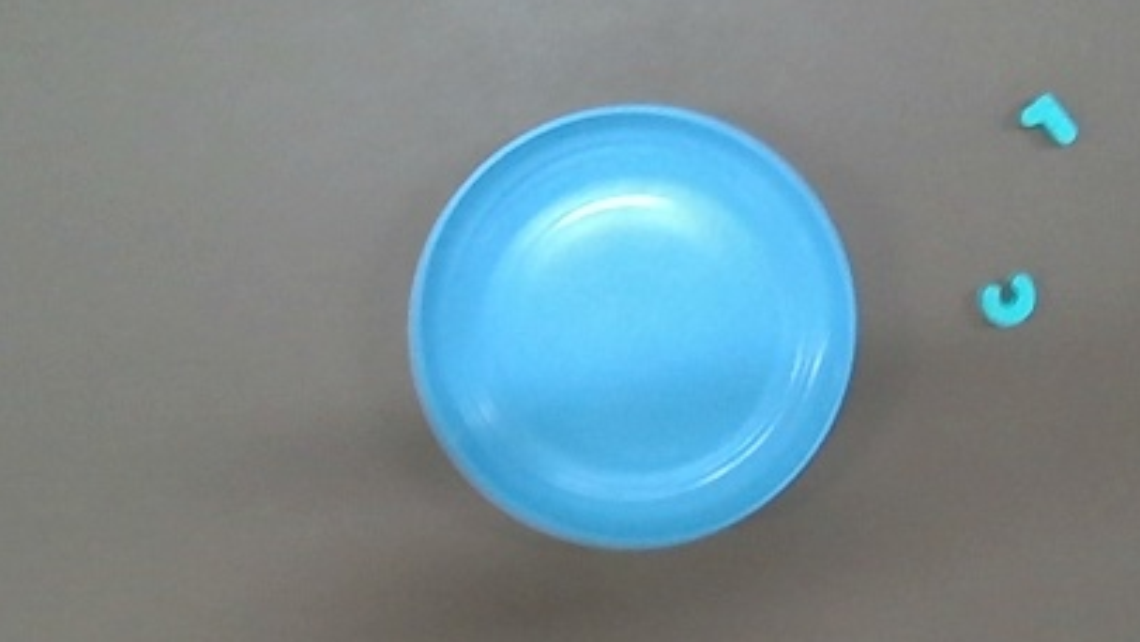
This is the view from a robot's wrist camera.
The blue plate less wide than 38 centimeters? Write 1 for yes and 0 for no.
1
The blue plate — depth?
50 centimeters
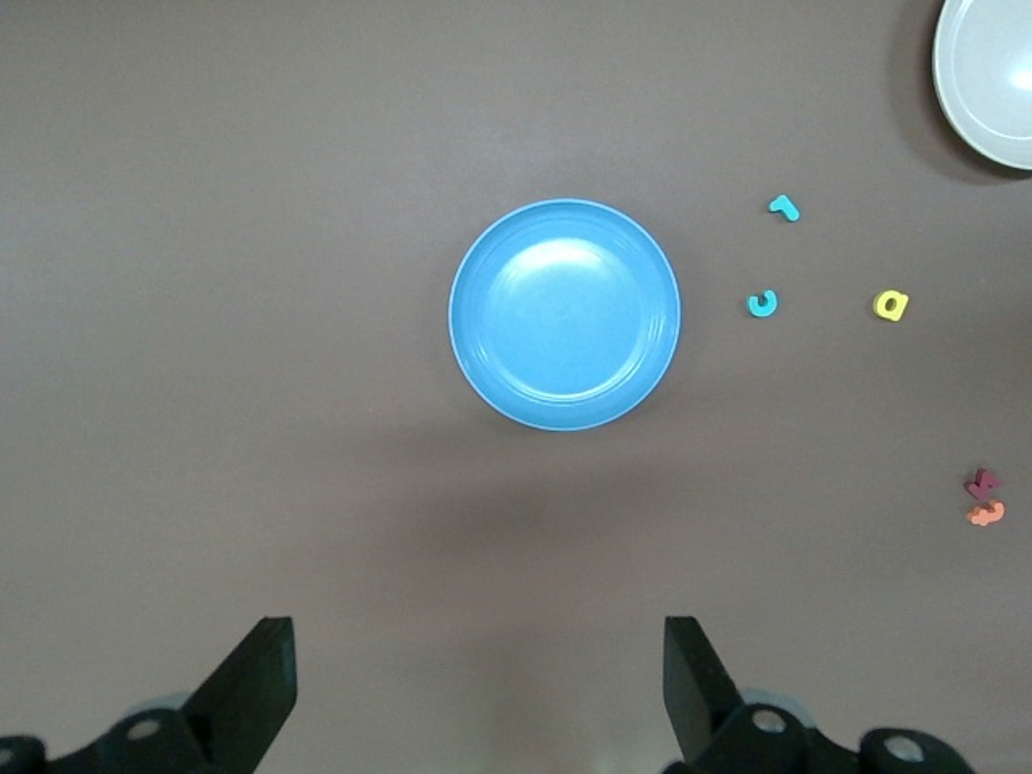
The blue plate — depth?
55 centimeters
